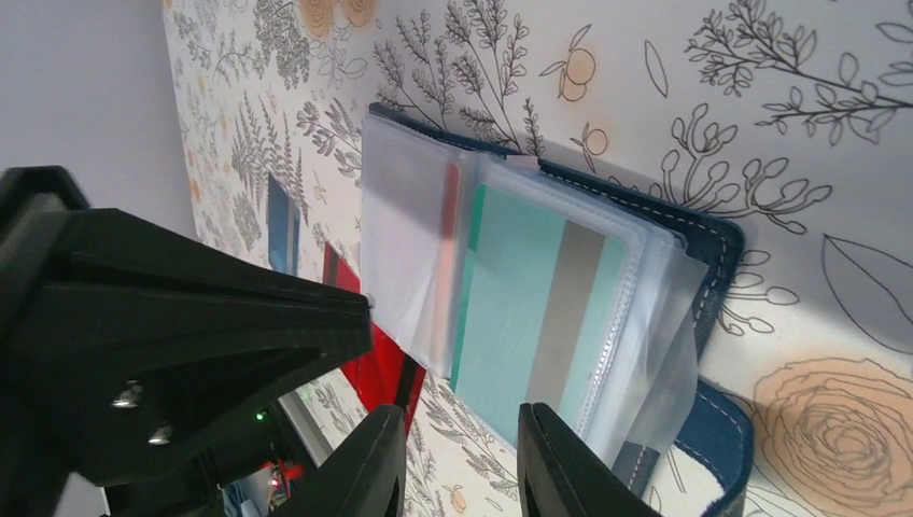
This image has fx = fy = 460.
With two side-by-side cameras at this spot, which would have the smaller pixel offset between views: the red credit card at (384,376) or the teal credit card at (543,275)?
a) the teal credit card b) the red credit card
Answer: b) the red credit card
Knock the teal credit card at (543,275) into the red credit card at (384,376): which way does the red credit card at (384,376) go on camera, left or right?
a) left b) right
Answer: a) left
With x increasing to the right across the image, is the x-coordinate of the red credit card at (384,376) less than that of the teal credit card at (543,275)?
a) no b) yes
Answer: b) yes
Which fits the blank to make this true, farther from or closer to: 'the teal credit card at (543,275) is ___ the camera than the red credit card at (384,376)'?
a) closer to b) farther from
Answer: a) closer to
